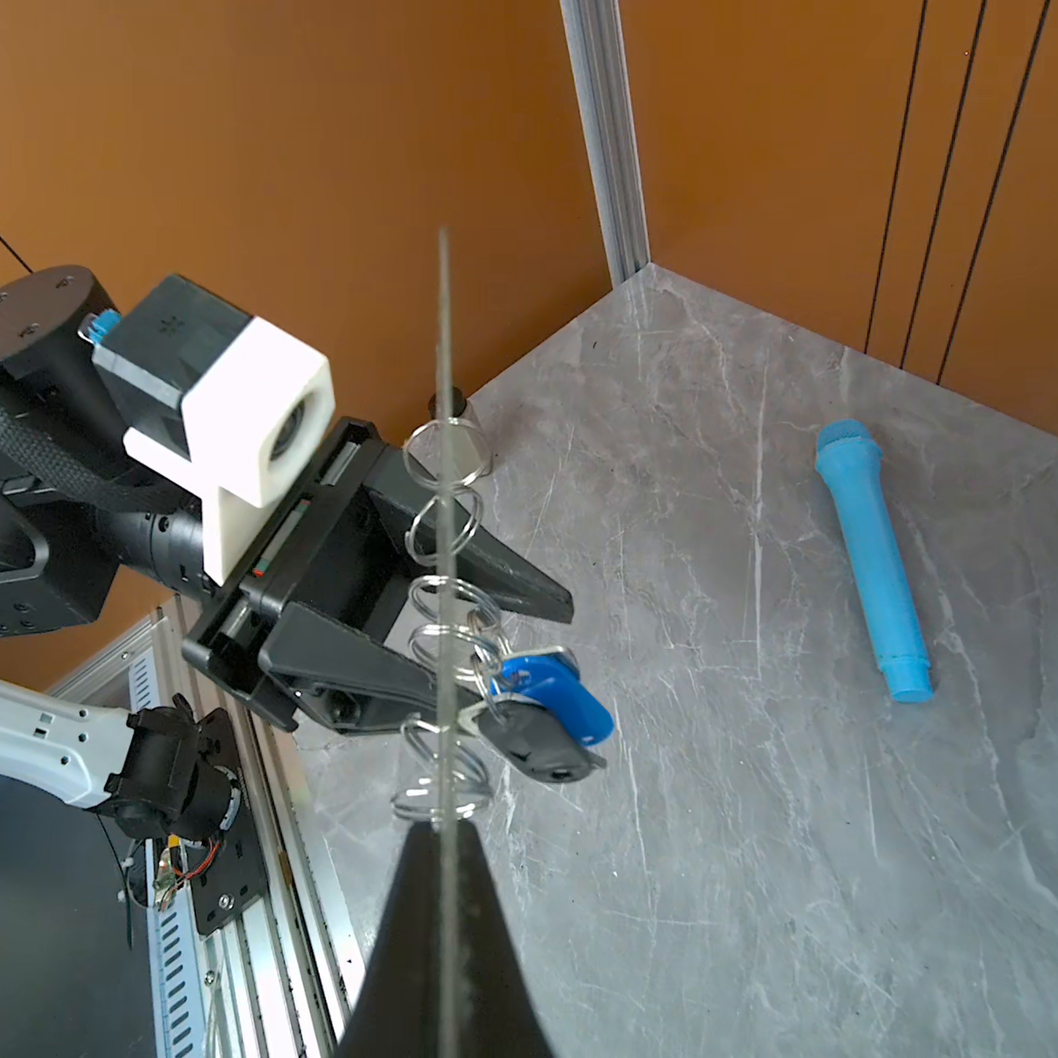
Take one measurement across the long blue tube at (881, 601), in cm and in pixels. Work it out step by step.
Physical size ≈ 23.0 cm
Edges: (839, 420), (905, 703)
Apparent size = √((905 - 839)² + (703 - 420)²) = 291 px
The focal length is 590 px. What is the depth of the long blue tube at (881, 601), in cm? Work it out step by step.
Distance = focal length · physical size / apparent size = 590 · 23.0 / 291 = 46.6 cm
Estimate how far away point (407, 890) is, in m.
0.08
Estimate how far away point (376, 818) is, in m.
0.53
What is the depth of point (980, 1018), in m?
0.33
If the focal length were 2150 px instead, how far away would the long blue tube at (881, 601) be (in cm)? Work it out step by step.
Distance = focal length · physical size / apparent size = 2150 · 23.0 / 291 = 169.9 cm
